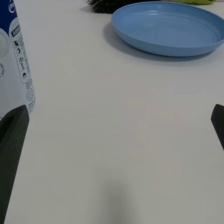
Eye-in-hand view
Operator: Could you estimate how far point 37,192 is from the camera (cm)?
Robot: It's 19.5 centimetres away.
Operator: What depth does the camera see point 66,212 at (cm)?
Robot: 18.3 centimetres.
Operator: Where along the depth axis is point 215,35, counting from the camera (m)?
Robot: 0.425 metres.
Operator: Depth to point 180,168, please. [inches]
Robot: About 8.6 inches from the camera.
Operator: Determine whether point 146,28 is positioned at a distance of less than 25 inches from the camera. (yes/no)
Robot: yes
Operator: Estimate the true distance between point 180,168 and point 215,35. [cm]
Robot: About 29.8 centimetres, straight-line.
